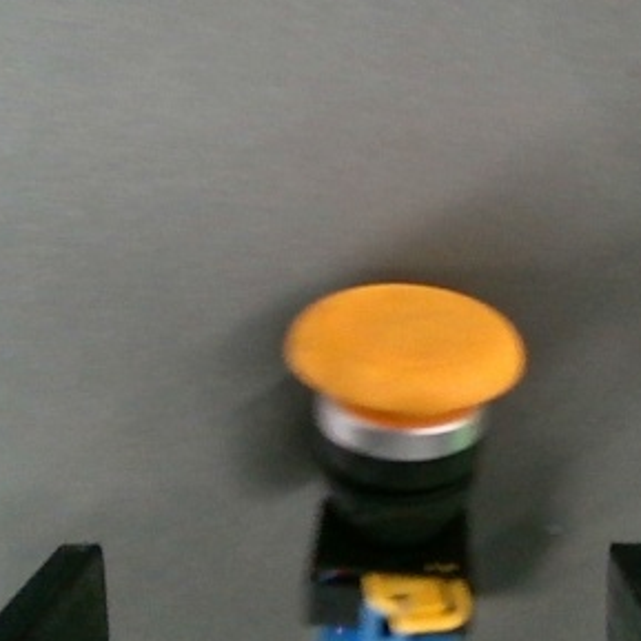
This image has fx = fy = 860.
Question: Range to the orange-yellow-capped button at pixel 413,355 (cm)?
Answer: 14

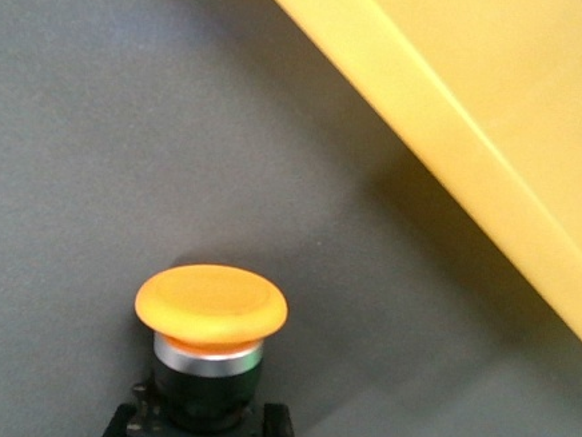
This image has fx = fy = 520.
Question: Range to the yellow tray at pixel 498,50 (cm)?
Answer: 14

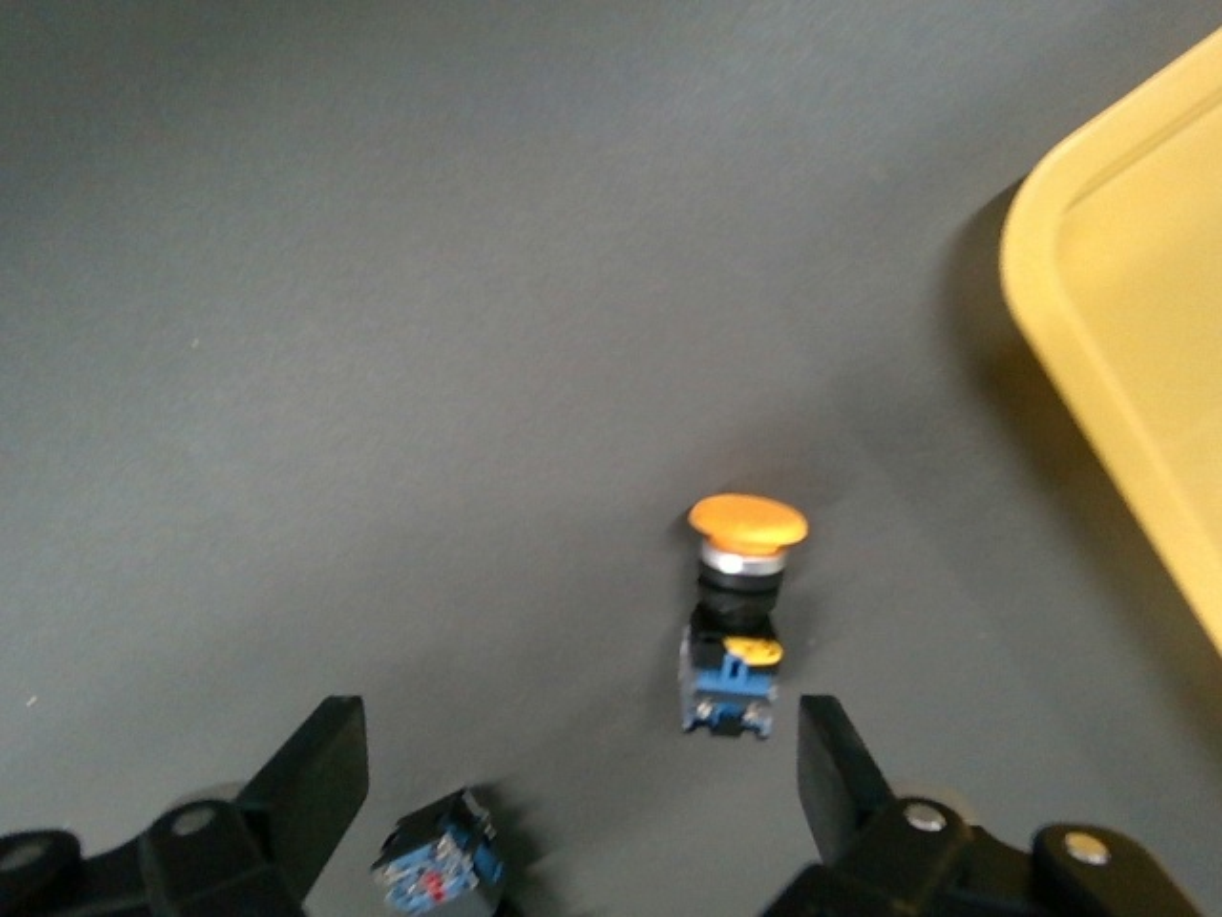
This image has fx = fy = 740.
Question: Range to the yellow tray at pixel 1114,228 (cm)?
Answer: 24

